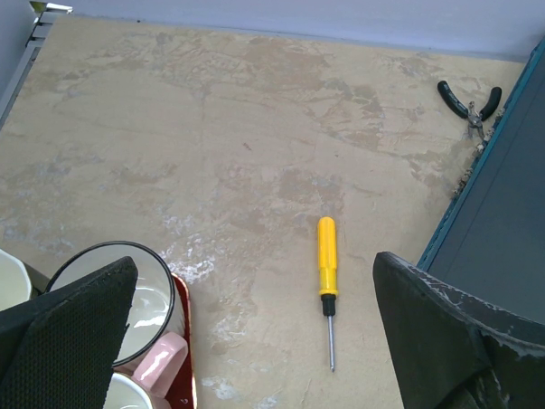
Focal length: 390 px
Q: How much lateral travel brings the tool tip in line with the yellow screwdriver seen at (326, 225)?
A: 5.8 cm to the right
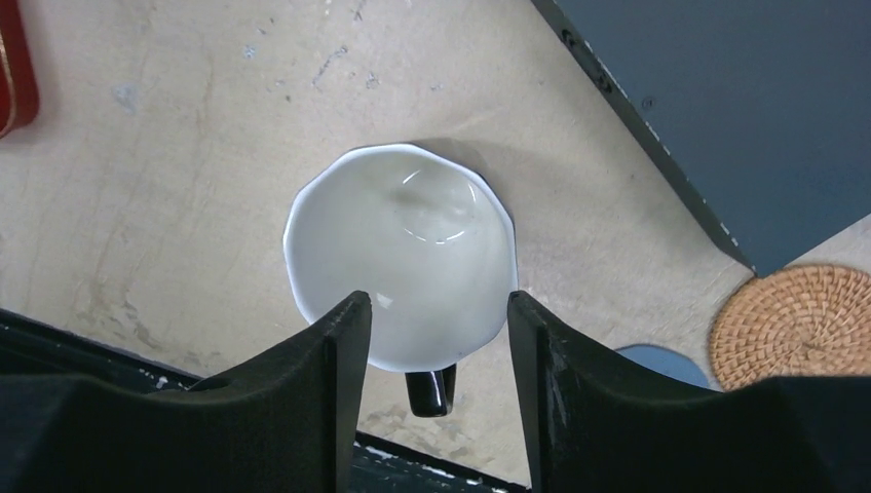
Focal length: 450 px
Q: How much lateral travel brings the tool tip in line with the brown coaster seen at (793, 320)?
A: 20.1 cm to the right
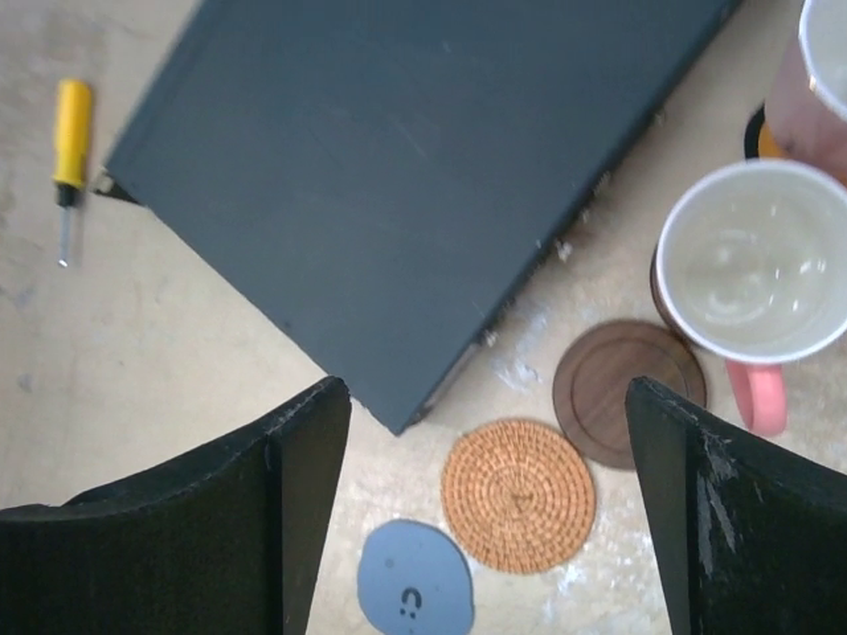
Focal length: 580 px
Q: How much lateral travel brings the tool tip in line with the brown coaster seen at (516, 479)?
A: 1.6 cm to the right
